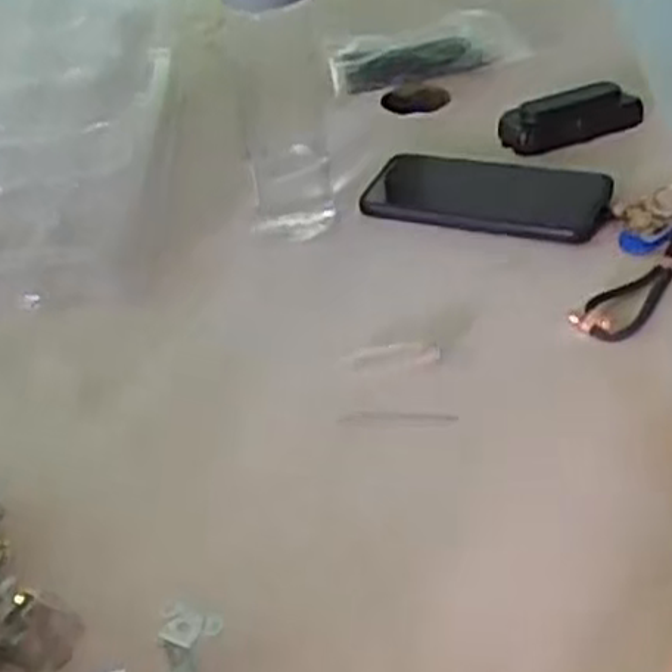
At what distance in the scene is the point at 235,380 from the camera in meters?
0.63

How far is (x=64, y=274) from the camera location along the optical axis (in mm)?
657

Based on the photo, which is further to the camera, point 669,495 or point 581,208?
point 581,208

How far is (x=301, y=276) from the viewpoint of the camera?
0.71 m

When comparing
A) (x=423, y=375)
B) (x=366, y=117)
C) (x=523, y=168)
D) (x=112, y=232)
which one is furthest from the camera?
(x=366, y=117)

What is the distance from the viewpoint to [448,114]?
0.90m

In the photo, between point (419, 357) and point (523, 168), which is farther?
point (523, 168)

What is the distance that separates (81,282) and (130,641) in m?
0.27

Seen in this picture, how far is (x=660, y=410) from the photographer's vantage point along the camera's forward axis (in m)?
0.54

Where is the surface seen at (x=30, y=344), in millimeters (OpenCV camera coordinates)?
(-196, 5, 646)

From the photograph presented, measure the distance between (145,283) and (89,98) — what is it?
0.13m

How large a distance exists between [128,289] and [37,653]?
29.2 cm

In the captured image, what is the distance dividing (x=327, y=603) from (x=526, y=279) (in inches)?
11.41

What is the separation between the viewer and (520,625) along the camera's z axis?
45.4cm

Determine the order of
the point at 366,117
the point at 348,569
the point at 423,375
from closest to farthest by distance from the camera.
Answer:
1. the point at 348,569
2. the point at 423,375
3. the point at 366,117

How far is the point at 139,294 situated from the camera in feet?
2.23

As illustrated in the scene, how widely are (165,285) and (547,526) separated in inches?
12.70

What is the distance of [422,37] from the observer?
3.333 ft

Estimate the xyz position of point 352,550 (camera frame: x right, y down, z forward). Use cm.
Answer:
(0.8, 10.4, 49.2)

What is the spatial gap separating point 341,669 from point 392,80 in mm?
636

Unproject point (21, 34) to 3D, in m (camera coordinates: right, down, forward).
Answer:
(-0.189, -0.181, 0.603)

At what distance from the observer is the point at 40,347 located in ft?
2.11

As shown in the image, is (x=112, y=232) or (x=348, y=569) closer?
(x=348, y=569)
